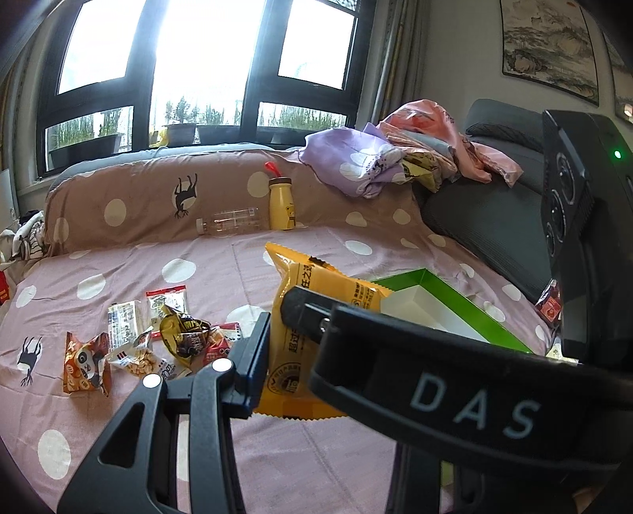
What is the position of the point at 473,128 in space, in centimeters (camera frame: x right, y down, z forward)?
(68.1, -56.9, 78.1)

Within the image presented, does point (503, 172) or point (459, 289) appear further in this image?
point (503, 172)

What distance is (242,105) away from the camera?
40.23 inches

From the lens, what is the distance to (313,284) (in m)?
0.114

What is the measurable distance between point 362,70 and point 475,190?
1088 mm

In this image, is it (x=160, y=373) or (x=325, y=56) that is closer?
(x=160, y=373)

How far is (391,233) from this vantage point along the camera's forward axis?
0.713 m

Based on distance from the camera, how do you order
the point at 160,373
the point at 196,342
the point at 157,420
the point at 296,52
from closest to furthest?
the point at 157,420
the point at 160,373
the point at 196,342
the point at 296,52

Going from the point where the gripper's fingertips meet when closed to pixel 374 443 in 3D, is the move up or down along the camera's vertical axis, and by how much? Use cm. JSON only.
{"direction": "down", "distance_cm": 15.1}

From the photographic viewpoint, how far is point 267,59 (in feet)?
2.953

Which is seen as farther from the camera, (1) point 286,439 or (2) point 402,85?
(2) point 402,85

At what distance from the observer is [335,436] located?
19.4cm

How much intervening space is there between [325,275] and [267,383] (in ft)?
0.186

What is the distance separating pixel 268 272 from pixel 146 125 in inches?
40.72

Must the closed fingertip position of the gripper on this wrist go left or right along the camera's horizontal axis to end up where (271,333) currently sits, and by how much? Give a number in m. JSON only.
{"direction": "left", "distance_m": 0.018}

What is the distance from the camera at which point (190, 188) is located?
524 millimetres

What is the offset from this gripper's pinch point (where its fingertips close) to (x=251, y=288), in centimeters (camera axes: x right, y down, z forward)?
(-10.8, 1.4, 25.8)

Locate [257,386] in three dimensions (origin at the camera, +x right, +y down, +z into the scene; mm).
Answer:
(-20, 43, 72)

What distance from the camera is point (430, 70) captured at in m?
1.019

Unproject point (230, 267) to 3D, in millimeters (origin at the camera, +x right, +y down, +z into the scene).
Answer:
(-161, 16, 430)

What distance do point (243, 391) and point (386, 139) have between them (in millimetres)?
818

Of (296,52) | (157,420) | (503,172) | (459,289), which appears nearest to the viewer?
(157,420)

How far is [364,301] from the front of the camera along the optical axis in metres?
0.125

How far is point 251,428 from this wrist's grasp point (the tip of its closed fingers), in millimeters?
161

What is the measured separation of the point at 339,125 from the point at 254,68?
2.176 ft

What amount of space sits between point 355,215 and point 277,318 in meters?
0.671

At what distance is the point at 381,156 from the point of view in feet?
2.079
